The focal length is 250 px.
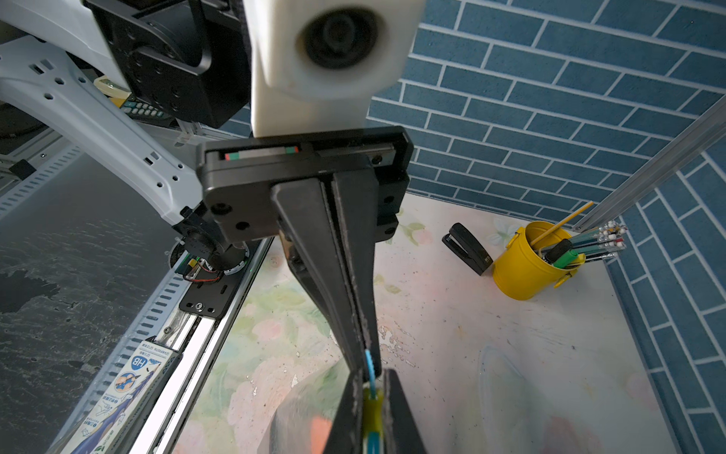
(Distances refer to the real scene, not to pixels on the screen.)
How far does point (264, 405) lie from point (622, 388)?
0.579 m

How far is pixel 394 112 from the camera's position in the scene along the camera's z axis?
0.527m

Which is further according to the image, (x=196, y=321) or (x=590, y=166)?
(x=590, y=166)

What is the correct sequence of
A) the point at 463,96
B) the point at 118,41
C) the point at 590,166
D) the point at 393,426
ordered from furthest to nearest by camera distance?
the point at 590,166
the point at 463,96
the point at 118,41
the point at 393,426

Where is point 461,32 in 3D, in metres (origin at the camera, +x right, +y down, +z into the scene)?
(0.148, -0.307, 0.410)

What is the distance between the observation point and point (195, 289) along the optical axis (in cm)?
42.8

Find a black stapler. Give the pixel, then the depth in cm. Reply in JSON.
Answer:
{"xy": [467, 248], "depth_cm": 50.8}

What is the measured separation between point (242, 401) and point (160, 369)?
119mm

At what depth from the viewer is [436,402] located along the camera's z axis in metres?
0.386

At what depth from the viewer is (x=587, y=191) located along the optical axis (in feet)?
1.938

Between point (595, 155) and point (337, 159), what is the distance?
2.106 feet

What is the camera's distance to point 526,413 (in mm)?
392

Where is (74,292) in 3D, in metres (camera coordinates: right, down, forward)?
(-0.473, 0.081, 0.410)

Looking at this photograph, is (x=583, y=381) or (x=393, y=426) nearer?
(x=393, y=426)

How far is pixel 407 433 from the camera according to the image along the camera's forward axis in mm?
66

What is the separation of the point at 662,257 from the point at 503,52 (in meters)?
0.469

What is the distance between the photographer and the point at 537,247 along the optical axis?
0.475 meters

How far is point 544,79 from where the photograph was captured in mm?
439
